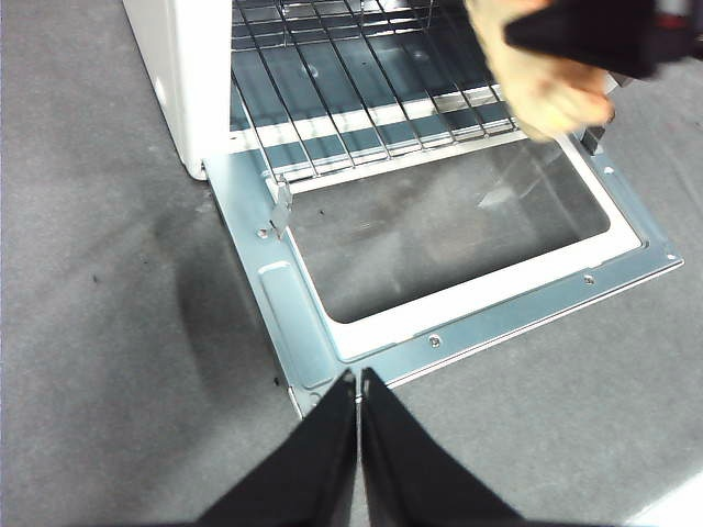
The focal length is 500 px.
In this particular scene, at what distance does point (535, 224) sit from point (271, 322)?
0.762 feet

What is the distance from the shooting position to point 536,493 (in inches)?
11.66

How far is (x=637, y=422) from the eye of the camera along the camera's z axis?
335 millimetres

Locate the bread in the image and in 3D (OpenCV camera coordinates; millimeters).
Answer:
(549,82), at (102, -98, 269)

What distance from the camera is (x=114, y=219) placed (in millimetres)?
306

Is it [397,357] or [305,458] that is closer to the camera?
[305,458]

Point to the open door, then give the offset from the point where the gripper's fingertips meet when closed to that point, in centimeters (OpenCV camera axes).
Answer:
(483, 318), offset (7.1, 0.2, 16.7)

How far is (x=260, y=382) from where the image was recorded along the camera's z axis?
0.932 ft

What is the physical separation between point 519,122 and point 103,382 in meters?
0.276

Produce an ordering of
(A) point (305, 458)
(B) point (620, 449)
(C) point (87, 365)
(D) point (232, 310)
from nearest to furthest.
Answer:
(A) point (305, 458) → (C) point (87, 365) → (D) point (232, 310) → (B) point (620, 449)

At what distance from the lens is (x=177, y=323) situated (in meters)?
0.287

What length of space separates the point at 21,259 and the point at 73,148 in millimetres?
81

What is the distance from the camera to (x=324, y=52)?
40.0 centimetres

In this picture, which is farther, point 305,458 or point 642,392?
point 642,392

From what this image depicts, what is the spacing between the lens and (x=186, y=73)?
0.230 m

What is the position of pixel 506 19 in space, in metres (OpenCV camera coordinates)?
(0.078, -0.131, 0.267)

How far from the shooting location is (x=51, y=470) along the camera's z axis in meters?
0.241

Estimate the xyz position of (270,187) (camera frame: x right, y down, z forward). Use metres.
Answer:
(-0.053, -0.046, 0.298)

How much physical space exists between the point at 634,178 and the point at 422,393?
290 millimetres
